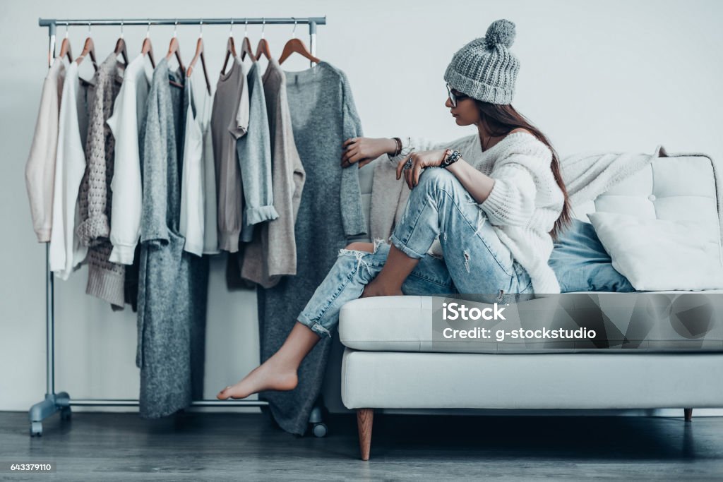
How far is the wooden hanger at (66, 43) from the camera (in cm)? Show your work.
Edges: (66, 23), (70, 62)
Physical size ≈ 12.6 cm
Size in pixels = √((70 − 66)² + (62 − 23)²) = 39 px
Focal length ≈ 590 px
Distance from the camera = focal length × physical size / size in pixels = 590 × 12.6 / 39 = 190.6 cm
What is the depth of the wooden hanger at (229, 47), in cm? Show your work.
Edges: (232, 19), (224, 74)
Physical size ≈ 18.9 cm
Size in pixels = √((232 − 224)² + (74 − 19)²) = 56 px
Distance from the camera = focal length × physical size / size in pixels = 590 × 18.9 / 56 = 199.1 cm
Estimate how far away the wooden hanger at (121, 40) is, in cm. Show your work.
Edges: (119, 23), (125, 67)
Physical size ≈ 15.0 cm
Size in pixels = √((125 − 119)² + (67 − 23)²) = 44 px
Distance from the camera = focal length × physical size / size in pixels = 590 × 15.0 / 44 = 201.1 cm
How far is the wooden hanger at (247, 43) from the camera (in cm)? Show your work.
Edges: (245, 20), (253, 62)
Physical size ≈ 14.4 cm
Size in pixels = √((253 − 245)² + (62 − 20)²) = 43 px
Distance from the camera = focal length × physical size / size in pixels = 590 × 14.4 / 43 = 197.6 cm
